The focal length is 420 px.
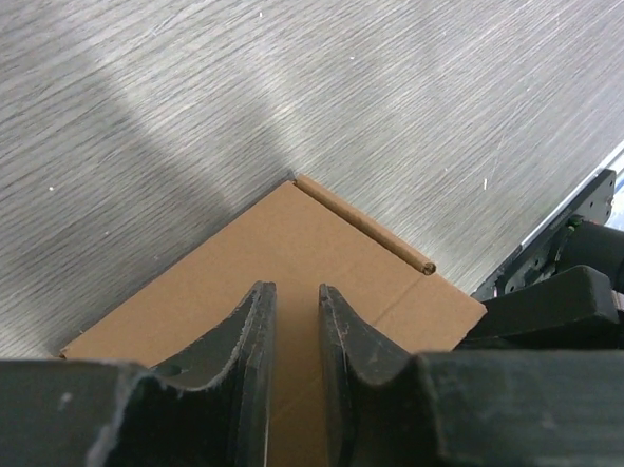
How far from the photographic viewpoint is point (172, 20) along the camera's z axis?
15.3 cm

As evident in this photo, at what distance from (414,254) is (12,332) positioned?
0.16m

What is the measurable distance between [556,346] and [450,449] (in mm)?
143

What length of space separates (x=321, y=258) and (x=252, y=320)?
0.07m

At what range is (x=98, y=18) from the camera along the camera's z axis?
139 mm

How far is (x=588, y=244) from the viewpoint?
1.273 feet

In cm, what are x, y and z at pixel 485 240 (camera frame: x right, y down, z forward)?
(14.3, 0.6, 34.4)

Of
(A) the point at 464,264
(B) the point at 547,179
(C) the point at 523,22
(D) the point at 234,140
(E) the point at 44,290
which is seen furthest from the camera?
(B) the point at 547,179

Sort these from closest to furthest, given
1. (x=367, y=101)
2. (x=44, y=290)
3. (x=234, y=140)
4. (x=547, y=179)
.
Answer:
(x=44, y=290), (x=234, y=140), (x=367, y=101), (x=547, y=179)

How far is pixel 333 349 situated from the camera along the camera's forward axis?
0.291ft

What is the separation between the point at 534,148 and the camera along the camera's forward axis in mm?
342

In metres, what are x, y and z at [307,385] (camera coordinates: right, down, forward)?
(-0.001, 0.051, 0.138)

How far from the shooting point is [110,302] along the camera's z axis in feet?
0.57

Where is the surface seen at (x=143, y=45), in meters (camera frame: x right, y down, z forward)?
(-0.061, -0.068, 0.150)

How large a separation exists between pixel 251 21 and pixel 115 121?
0.07 metres

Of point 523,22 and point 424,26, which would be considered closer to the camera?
point 424,26

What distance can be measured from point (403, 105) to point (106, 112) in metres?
0.16

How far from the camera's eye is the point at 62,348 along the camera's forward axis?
0.16 meters

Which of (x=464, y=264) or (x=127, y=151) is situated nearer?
(x=127, y=151)

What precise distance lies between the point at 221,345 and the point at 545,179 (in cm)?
37.2

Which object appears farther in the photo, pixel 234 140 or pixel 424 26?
pixel 424 26

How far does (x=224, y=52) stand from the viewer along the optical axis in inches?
6.60

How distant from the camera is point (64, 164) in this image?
0.15 meters
